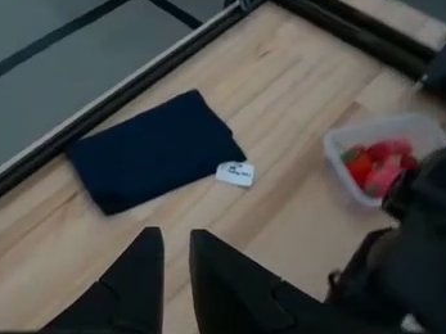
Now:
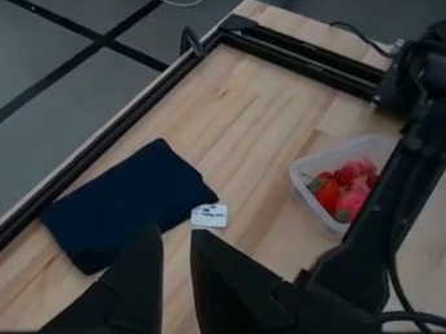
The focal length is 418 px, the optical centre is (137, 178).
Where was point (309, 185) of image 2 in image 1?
[342, 156]
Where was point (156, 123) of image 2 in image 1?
[191, 75]
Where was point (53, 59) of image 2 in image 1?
[85, 2]
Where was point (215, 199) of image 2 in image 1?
[242, 158]
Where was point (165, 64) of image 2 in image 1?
[199, 21]
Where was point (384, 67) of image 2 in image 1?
[438, 46]
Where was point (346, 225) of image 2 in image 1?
[375, 200]
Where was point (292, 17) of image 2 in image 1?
out of view
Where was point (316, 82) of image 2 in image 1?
[363, 54]
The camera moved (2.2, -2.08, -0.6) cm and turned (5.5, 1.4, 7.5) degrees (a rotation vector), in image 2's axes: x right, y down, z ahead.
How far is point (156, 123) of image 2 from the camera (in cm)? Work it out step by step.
Same point in image 1: (191, 75)
Lens distortion: small
Without the rotation = (191, 75) rotated by (-5.5, -1.4, -7.5) degrees = (169, 111)
Shift in x = 169 - 156 = 13 px
Pixels from centre = 169 - 137 = 32 px
Depth = (focal length · move right - pixels from centre · move ahead) / shift = (418 · 2.2 - 32 · (-0.6)) / 13 = (919.6 - (-19.2)) / 13 = 938.8 / 13 = 72.2 cm
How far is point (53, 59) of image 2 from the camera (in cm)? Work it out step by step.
Same point in image 1: (85, 2)
Lens distortion: small
Without the rotation = (85, 2) rotated by (-5.5, -1.4, -7.5) degrees = (57, 55)
Shift in x = 57 - 53 = 4 px, too small to triangulate
Depth ≈ 223.8 cm
